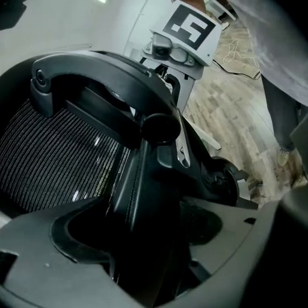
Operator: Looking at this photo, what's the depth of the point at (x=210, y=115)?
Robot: 5.5 ft
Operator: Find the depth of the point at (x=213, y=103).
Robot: 5.5 ft
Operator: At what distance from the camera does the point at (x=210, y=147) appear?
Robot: 4.8 ft
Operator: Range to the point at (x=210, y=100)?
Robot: 5.8 ft
